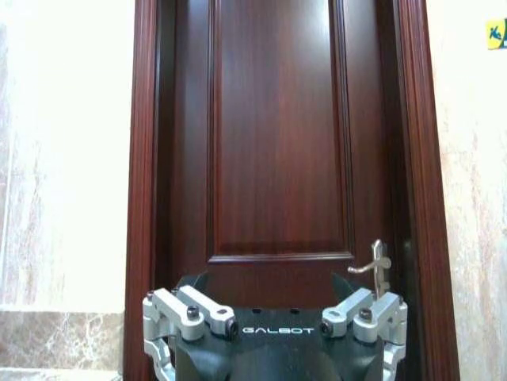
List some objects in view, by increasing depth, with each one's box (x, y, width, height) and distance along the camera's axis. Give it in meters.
silver door handle: [348, 240, 43, 60]; 0.705 m
brown wooden door: [158, 0, 235, 307]; 0.811 m

